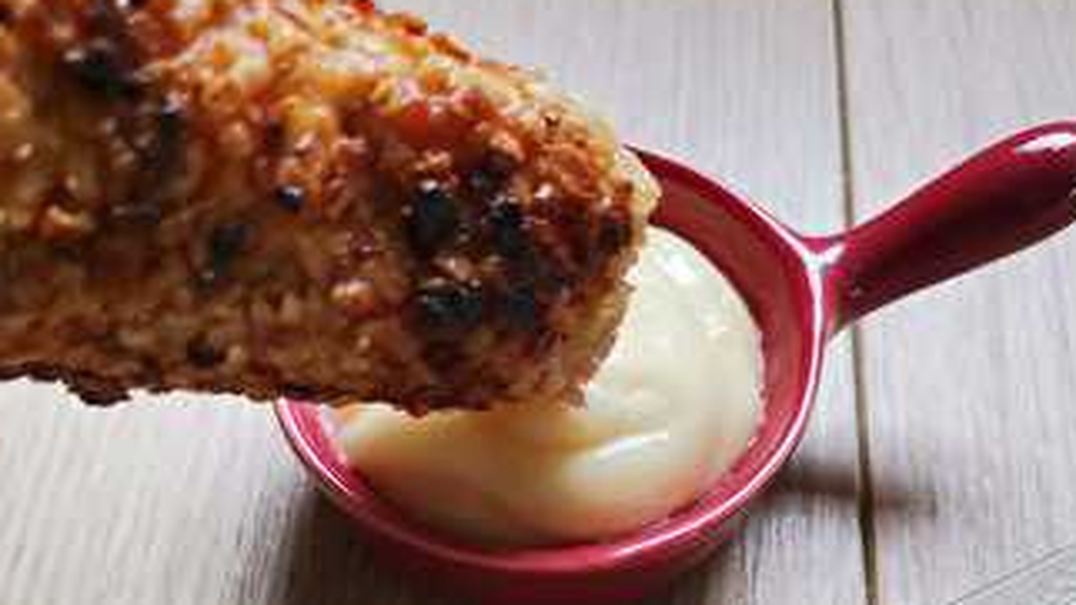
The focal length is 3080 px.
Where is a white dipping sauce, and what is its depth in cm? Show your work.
Position in the image: (593, 442)
Edge pixels: (402, 509), (760, 345)
Span in the image = √((760 - 402)² + (509 - 345)²) = 394 px
Actual span ≈ 5.4 cm
Distance = focal length · actual span / span in the image = 3080 · 5.4 / 394 = 42.2 cm
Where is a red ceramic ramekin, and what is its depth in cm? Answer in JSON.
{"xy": [793, 352], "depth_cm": 44.7}
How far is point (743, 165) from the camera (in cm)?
51.3
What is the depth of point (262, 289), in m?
0.372
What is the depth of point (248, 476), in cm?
46.2
